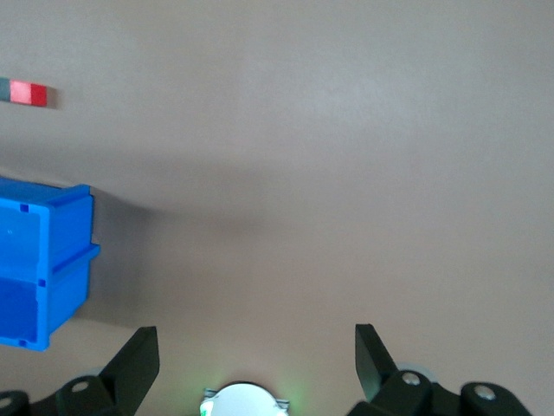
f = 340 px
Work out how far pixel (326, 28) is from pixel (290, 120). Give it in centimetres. 16 centimeters
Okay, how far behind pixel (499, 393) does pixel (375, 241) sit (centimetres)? 54 centimeters
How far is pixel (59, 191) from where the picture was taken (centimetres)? 58 centimeters
